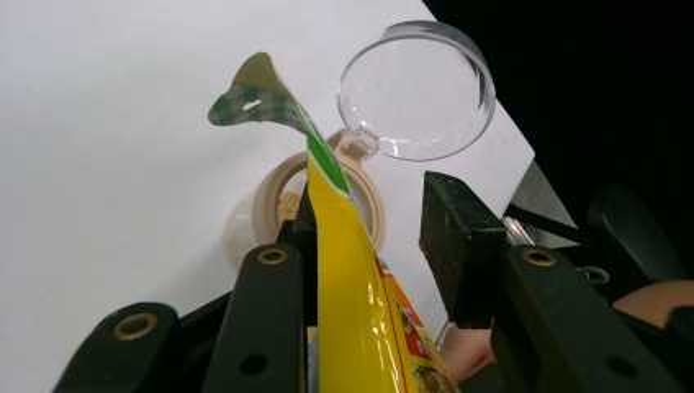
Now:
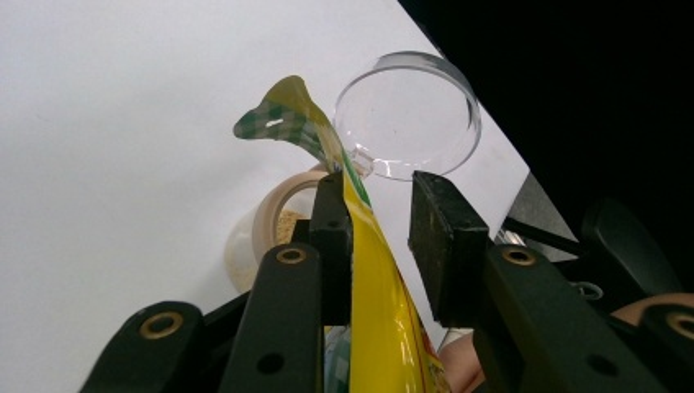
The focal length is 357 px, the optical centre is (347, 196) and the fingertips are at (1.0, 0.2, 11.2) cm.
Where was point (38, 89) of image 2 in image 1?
[25, 59]
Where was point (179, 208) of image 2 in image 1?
[176, 188]
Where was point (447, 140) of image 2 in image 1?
[458, 117]
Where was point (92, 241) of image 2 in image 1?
[87, 220]
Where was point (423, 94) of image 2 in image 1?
[433, 67]
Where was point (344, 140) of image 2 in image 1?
[348, 116]
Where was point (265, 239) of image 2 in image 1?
[266, 222]
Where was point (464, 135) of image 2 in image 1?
[475, 112]
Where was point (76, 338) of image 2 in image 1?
[71, 319]
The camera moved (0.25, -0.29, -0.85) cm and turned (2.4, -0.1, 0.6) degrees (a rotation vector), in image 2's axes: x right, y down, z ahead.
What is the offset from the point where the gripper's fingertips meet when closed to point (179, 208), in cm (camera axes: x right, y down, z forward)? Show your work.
Match in image 1: (176, 188)
Lens distortion: small
Without the rotation = (176, 188) rotated by (-2.4, 0.1, -0.6) degrees = (177, 205)
Parallax in y = 205 - 208 = -3 px, too small to triangulate
Depth ≈ 26.1 cm
Right of the camera = (x - centre x) × depth / focal length = (179 - 347) × 26.1 / 357 = -12.3 cm
Down from the camera = (y - centre y) × depth / focal length = (208 - 196) × 26.1 / 357 = 0.9 cm
From the fingertips = (right, down, depth) - fingertips = (-12.3, 0.9, 26.1) - (1.0, 0.2, 11.2) = (-13.3, 0.7, 14.9) cm
Would the fingertips close on that exact spot? no
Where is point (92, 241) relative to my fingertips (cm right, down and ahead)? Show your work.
Match in image 1: (87, 220)
Lens distortion: small
Without the rotation = (87, 220) rotated by (-2.4, 0.1, -0.6) degrees = (87, 238)
Parallax in x = 87 - 92 = -5 px, too small to triangulate
Depth ≈ 22.9 cm
Right of the camera = (x - centre x) × depth / focal length = (92 - 347) × 22.9 / 357 = -16.4 cm
Down from the camera = (y - centre y) × depth / focal length = (241 - 196) × 22.9 / 357 = 2.9 cm
From the fingertips = (right, down, depth) - fingertips = (-16.4, 2.9, 22.9) - (1.0, 0.2, 11.2) = (-17.4, 2.7, 11.7) cm
Would the fingertips close on that exact spot? no
